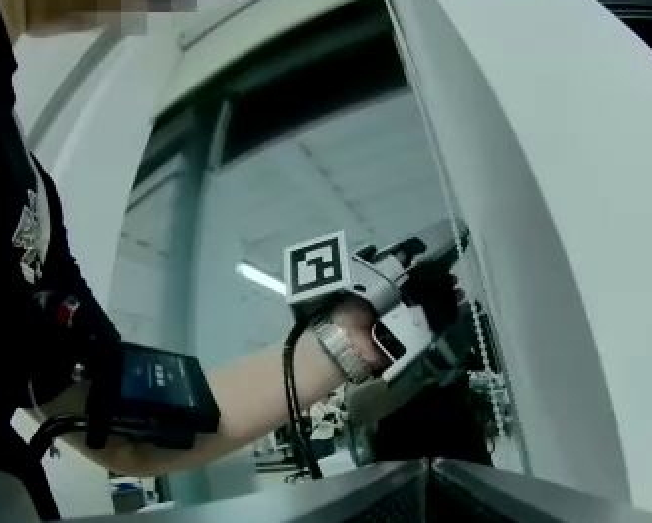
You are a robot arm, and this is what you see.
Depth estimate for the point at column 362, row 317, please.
11.3 in
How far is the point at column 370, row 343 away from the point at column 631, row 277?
9.3 in
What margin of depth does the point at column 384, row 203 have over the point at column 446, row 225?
88.3 in
